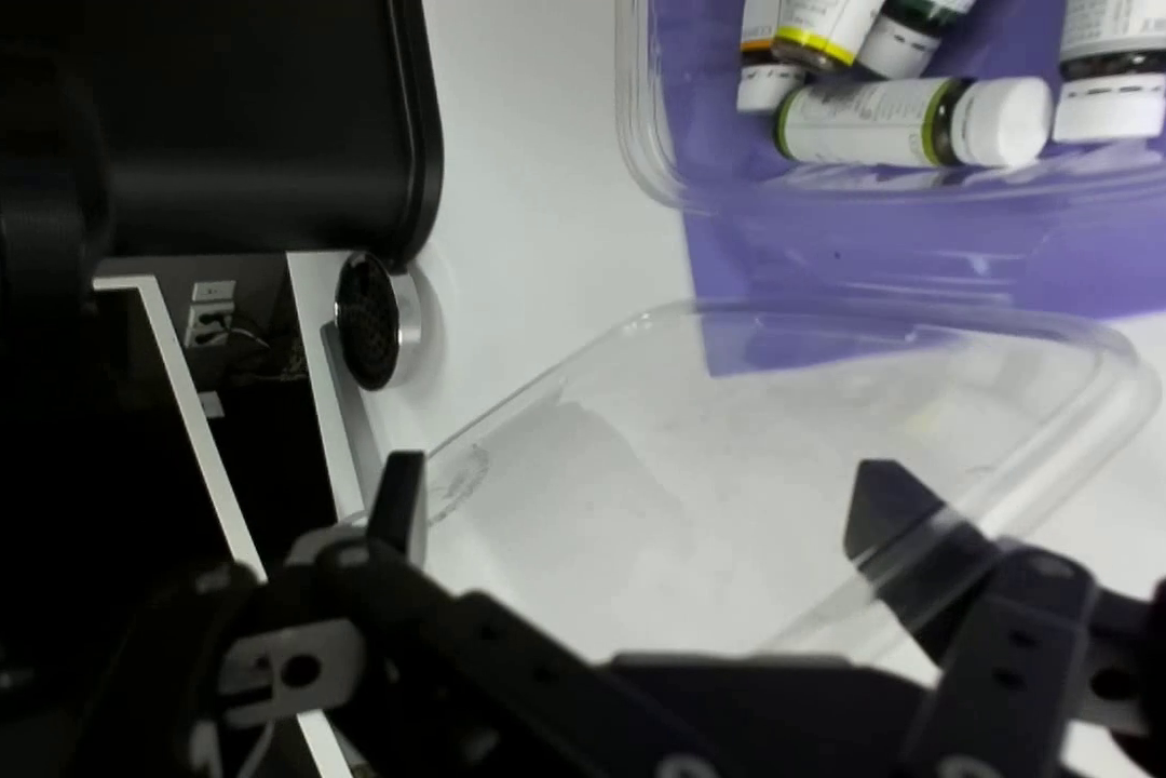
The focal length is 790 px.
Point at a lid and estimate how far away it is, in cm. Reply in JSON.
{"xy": [1101, 111], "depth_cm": 19.7}
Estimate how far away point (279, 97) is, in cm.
44.3
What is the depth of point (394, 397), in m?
0.560
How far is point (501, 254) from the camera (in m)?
0.439
